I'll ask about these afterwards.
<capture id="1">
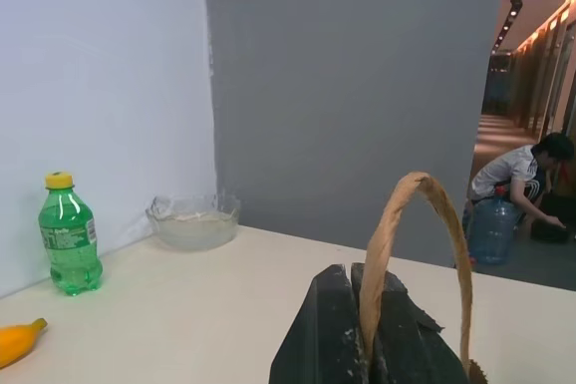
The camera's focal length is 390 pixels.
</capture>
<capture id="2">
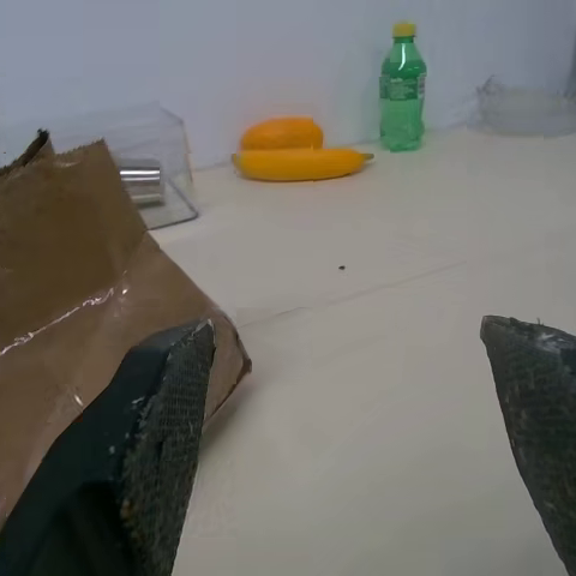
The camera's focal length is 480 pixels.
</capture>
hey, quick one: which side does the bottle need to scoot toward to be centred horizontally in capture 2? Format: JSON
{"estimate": "left"}
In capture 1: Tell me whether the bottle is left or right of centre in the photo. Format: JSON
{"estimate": "left"}
